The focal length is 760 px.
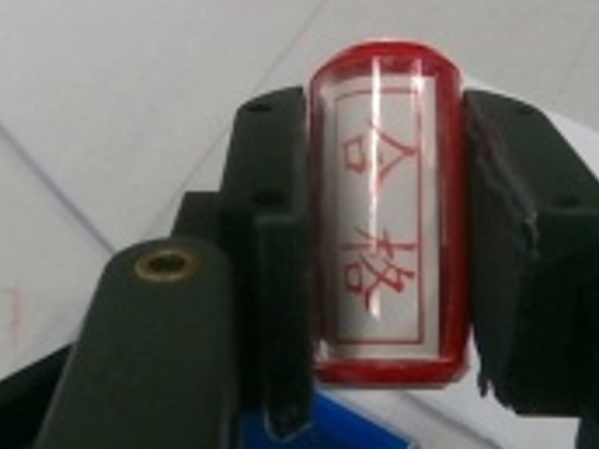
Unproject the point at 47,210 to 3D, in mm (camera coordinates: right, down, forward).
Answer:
(-80, -4, 242)

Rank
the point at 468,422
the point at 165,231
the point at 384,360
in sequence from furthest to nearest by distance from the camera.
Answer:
the point at 165,231, the point at 468,422, the point at 384,360

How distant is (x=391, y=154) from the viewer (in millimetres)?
104

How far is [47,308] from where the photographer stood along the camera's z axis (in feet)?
0.741

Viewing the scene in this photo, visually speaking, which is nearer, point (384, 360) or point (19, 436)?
point (19, 436)

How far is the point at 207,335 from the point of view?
69mm

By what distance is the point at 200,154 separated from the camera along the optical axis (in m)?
0.249

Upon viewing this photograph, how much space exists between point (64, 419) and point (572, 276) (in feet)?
0.180

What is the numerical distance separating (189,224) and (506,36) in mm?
207

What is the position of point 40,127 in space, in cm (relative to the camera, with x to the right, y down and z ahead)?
(-8.7, -3.3, 25.7)

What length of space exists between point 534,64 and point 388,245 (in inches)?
7.25

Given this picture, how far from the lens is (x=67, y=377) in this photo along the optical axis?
64mm

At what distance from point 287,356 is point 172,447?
0.106 feet

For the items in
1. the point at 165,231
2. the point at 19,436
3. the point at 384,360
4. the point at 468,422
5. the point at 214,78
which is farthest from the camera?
the point at 214,78

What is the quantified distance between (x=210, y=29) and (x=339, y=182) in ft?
0.610

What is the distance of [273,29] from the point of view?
0.274 m

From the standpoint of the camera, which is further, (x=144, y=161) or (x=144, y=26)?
(x=144, y=26)

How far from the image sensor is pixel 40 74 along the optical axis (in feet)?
0.880

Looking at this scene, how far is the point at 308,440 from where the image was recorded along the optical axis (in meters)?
0.191

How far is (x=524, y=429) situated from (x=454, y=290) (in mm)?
115

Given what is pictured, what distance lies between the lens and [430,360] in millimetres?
102

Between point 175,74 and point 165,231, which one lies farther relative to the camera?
point 175,74

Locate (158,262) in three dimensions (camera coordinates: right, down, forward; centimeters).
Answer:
(-1.5, 0.4, 8.1)
